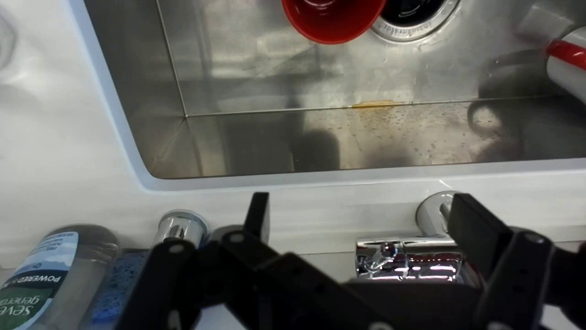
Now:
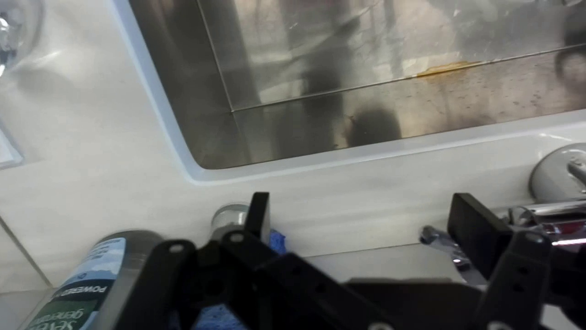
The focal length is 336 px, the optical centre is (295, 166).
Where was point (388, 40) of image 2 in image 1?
[330, 74]
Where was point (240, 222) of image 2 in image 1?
[182, 228]
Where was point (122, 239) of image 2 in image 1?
[75, 233]
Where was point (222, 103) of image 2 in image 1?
[177, 108]
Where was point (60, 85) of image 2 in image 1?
[27, 100]
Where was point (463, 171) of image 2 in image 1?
[367, 202]
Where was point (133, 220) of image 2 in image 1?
[85, 217]
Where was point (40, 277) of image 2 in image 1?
out of view
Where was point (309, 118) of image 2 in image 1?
[254, 136]
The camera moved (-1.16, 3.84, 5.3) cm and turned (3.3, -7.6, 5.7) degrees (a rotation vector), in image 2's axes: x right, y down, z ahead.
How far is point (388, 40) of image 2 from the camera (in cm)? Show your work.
Match in image 1: (330, 74)
Lens distortion: small
Corrected for the turn = (330, 74) rotated by (-3.3, 7.6, -5.7) degrees = (367, 88)
Shift in y = 88 - 40 = 48 px
Pixels from centre = 88 - 166 = -78 px
Depth = (focal length * move down - pixels from centre * move ahead) / shift = (336 * 3.84 - (-78) * 5.3) / 48 = (1290.24 - (-413.4)) / 48 = 1703.64 / 48 = 35.5 cm
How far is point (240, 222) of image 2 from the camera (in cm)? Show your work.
Match in image 1: (182, 228)
Lens distortion: small
Corrected for the turn = (182, 228) rotated by (-3.3, 7.6, -5.7) degrees = (236, 254)
Shift in y = 254 - 222 = 32 px
Pixels from centre = 254 - 166 = 88 px
Depth = (focal length * move down - pixels from centre * move ahead) / shift = (336 * 3.84 - 88 * 5.3) / 32 = (1290.24 - 466.4) / 32 = 823.84 / 32 = 25.7 cm
